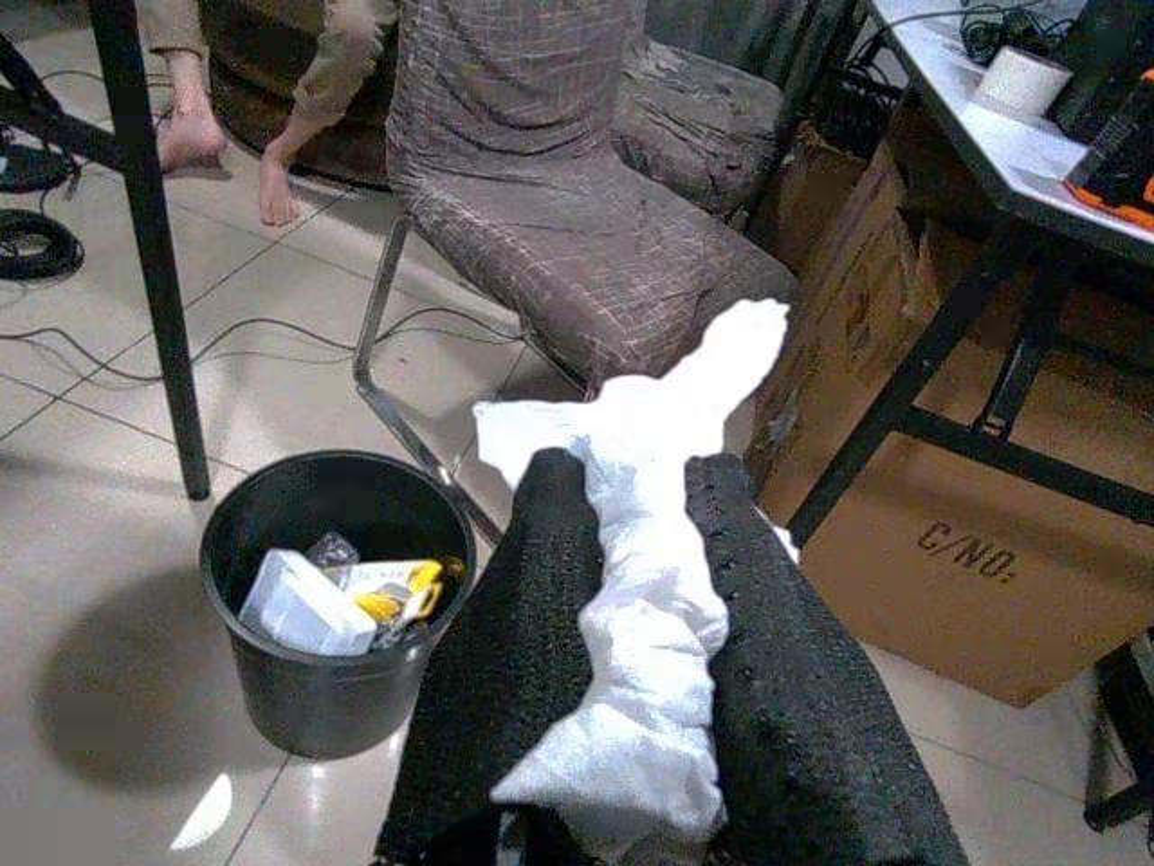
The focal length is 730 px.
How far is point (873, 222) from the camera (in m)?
1.078
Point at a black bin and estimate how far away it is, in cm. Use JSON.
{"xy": [402, 522], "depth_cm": 82.2}
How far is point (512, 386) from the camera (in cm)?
127.6
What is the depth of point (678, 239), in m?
0.946
